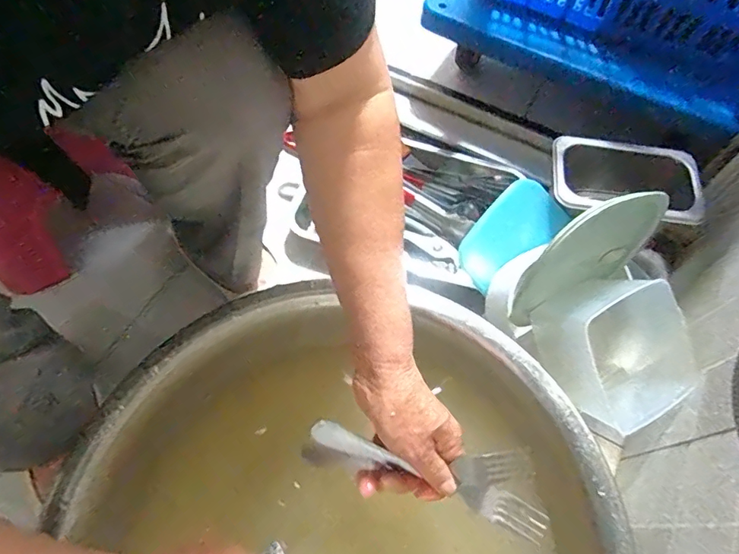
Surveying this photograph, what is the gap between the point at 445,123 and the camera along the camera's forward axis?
29.50 inches

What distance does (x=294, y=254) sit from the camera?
660 mm

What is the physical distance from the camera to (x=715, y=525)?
1.135 ft

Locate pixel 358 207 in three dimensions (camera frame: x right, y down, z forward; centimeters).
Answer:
(-0.8, -5.0, 34.1)

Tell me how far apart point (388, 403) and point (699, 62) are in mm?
569

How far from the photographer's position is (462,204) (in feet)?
2.12

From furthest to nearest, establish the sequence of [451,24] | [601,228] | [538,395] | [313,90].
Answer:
[451,24], [601,228], [538,395], [313,90]

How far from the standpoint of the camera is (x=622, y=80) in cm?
59.6

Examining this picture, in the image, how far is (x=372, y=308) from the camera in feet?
1.16

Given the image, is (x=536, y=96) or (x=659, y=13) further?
(x=536, y=96)

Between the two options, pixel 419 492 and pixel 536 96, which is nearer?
pixel 419 492

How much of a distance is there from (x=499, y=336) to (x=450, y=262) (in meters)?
0.18

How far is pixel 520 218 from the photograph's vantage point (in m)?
0.55

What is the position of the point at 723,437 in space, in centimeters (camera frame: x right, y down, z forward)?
(29.7, 13.4, 39.4)

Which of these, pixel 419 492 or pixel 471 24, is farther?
pixel 471 24

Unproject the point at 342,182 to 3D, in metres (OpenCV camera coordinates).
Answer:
(-0.019, -0.068, 0.338)

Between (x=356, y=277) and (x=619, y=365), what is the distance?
36.6 centimetres

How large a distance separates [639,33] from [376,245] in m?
0.50

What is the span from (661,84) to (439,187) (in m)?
0.31

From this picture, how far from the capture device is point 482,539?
17.19 inches

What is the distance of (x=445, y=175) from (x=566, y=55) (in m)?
0.22

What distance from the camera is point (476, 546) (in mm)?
437

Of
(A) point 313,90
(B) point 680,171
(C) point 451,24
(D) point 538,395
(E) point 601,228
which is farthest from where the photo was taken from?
(C) point 451,24
